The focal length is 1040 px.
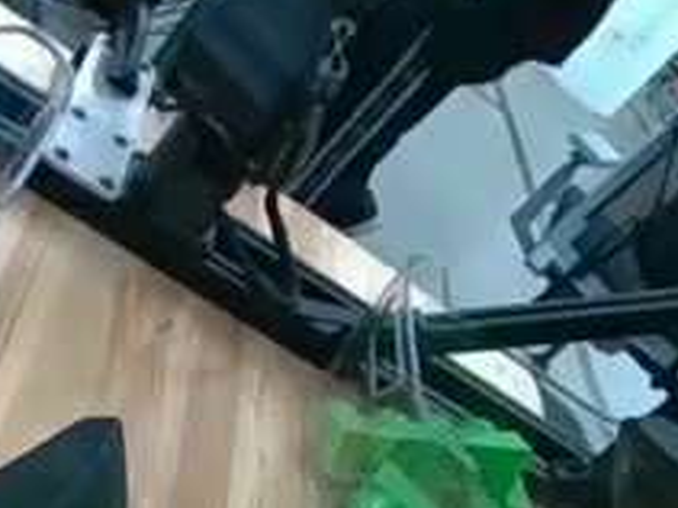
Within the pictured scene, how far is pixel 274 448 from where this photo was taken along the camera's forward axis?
0.578 meters

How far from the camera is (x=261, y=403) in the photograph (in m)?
0.601

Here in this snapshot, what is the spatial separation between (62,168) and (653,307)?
368 mm

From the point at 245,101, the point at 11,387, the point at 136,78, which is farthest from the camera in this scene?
the point at 136,78

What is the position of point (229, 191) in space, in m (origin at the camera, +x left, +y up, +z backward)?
(0.065, 0.037, -0.616)

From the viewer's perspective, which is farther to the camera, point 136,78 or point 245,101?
point 136,78

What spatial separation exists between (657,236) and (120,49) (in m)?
1.663

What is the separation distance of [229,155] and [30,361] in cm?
17.3

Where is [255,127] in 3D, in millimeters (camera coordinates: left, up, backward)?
(47, 70, -575)

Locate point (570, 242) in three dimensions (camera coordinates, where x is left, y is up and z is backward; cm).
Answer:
(-51.2, 2.4, -235.3)

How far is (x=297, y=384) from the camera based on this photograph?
638 mm

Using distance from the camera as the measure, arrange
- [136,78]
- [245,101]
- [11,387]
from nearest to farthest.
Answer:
[11,387]
[245,101]
[136,78]

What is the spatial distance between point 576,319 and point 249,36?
26.7 cm

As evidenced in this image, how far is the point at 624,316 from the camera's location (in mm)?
653

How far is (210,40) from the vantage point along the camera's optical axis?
0.572m

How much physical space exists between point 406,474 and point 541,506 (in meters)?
0.214

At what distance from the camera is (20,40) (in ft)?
2.268

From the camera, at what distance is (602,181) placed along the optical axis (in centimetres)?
242.6

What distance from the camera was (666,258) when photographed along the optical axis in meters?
2.193

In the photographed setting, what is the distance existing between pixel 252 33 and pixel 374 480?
0.249 metres

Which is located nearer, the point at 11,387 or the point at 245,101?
the point at 11,387

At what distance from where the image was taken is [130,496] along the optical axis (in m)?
0.480
